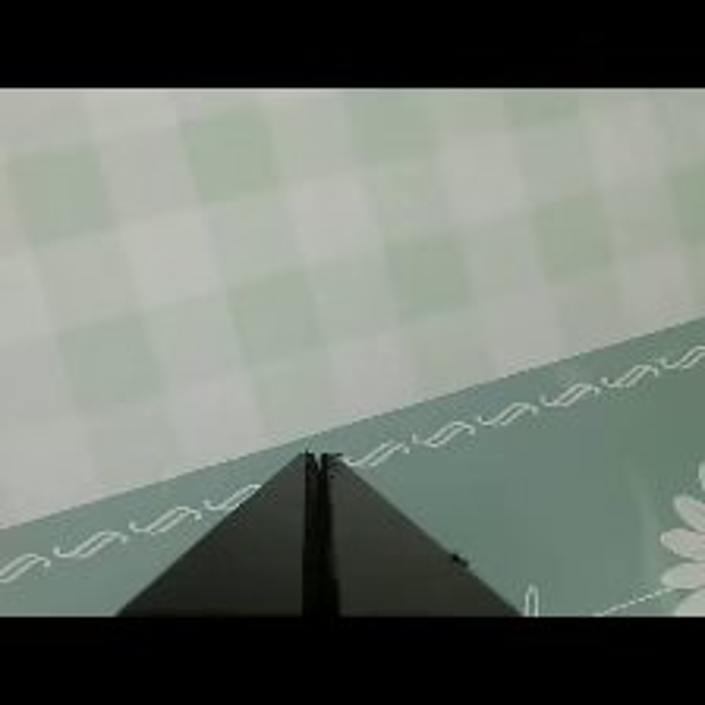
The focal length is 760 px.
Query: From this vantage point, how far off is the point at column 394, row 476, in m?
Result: 0.368 metres
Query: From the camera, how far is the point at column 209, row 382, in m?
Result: 0.350 metres
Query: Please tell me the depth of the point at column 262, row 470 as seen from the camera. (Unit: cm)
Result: 35.7 centimetres
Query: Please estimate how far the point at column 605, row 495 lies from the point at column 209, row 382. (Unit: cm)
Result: 21.0 centimetres
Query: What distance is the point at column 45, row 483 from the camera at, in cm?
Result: 33.9 centimetres
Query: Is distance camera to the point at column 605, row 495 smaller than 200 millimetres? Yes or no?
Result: No
